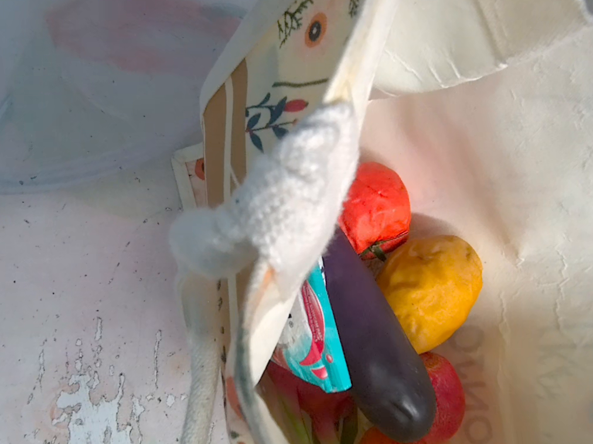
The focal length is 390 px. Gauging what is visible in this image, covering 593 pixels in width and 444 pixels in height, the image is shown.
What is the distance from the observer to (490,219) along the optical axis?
281mm

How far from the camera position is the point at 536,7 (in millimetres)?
131

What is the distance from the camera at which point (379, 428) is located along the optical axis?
0.719 feet

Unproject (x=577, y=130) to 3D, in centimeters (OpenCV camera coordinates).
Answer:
(14.7, -4.4, 21.3)

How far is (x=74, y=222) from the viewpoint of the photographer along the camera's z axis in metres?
0.317

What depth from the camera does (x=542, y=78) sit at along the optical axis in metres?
0.203

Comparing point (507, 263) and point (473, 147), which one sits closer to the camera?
point (473, 147)

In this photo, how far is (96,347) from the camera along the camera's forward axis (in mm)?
303

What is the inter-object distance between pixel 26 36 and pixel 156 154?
134mm

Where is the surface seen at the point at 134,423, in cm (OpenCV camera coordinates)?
(-12.9, 15.0, 30.0)

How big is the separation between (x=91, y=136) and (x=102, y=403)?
20.4 cm

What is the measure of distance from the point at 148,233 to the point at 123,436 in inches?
5.96

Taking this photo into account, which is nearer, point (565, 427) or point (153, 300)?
point (565, 427)

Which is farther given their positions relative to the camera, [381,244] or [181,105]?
[181,105]

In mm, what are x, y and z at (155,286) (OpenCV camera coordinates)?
(-119, 52, 326)

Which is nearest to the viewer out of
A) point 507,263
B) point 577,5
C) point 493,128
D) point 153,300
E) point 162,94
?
point 577,5

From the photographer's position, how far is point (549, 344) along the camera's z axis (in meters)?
0.271

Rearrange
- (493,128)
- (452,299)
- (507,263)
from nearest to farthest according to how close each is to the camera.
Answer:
1. (493,128)
2. (452,299)
3. (507,263)

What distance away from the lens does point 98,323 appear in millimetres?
307

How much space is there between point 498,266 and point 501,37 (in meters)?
0.188

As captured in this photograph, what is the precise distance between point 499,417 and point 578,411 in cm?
4.8

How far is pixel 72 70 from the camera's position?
0.338 metres

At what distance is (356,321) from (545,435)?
0.162 m
